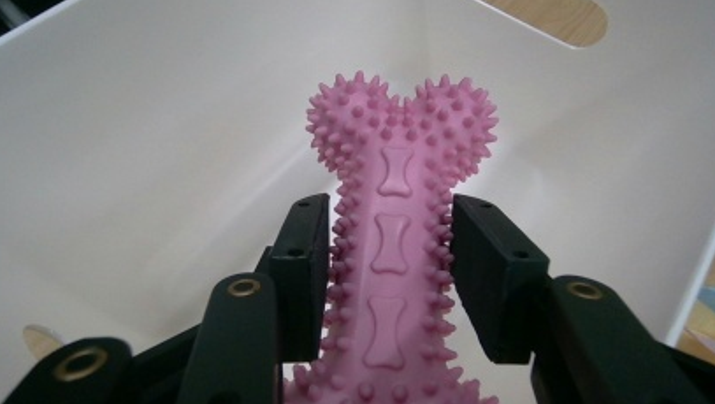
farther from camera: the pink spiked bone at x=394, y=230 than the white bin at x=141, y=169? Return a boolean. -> false
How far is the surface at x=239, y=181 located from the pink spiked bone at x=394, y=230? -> 0.171m
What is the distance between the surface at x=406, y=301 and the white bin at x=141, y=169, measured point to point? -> 0.145m
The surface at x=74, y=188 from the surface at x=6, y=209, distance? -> 0.023m
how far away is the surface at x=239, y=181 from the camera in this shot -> 0.234m
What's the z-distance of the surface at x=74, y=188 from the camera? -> 0.148m
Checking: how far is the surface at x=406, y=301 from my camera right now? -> 0.078m
